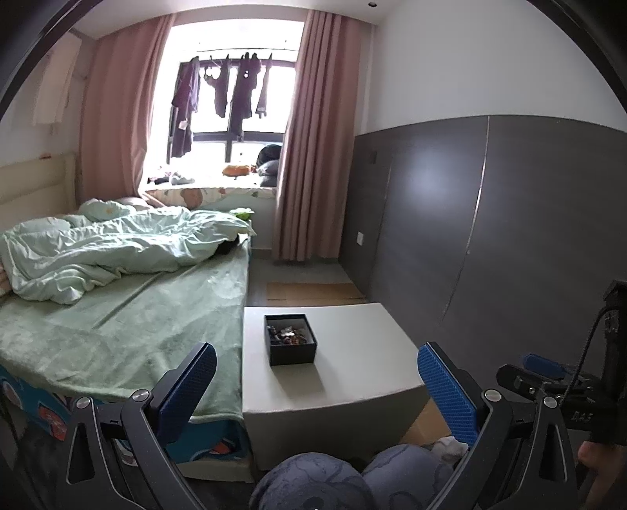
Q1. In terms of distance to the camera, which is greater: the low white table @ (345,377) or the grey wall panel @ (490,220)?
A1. grey wall panel

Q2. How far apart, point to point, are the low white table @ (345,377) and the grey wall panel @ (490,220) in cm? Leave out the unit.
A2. 70

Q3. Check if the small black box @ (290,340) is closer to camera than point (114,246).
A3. yes

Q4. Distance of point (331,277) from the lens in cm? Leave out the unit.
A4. 196

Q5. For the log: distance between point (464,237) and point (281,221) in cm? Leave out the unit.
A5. 144

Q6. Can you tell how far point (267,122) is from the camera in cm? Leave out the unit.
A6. 239

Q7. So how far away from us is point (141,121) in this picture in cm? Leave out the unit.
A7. 127

